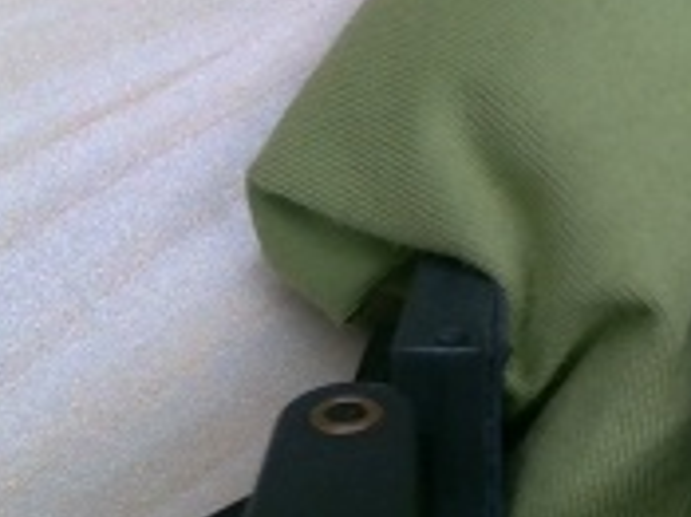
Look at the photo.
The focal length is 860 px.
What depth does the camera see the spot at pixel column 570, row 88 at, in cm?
9

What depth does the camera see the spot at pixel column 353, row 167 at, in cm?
9

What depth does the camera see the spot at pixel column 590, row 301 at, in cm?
8

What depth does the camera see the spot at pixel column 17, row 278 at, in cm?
11

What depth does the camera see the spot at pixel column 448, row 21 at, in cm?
9

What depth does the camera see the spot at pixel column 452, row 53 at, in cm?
9

